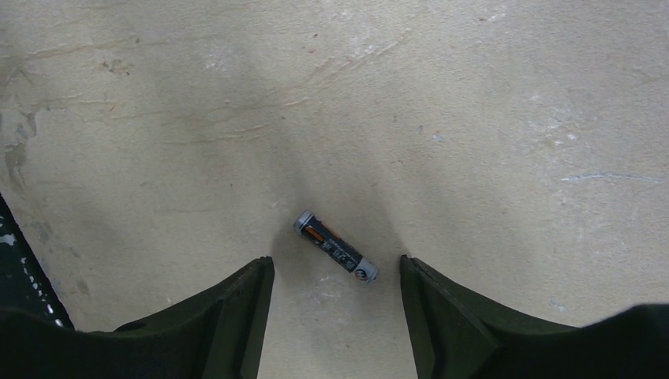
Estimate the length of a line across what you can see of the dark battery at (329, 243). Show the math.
Actual size ≈ 4.3 cm
Opposite edges: (299, 218), (374, 280)
Size in the image = √((374 - 299)² + (280 - 218)²) = 97 px
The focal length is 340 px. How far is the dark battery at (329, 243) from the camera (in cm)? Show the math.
Depth = focal length · actual size / size in the image = 340 · 4.3 / 97 = 15.1 cm
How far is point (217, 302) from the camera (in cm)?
8.6
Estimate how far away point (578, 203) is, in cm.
14.0
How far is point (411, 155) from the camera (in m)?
0.14
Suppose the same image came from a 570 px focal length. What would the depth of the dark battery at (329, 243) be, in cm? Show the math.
Depth = focal length · actual size / size in the image = 570 · 4.3 / 97 = 25.3 cm
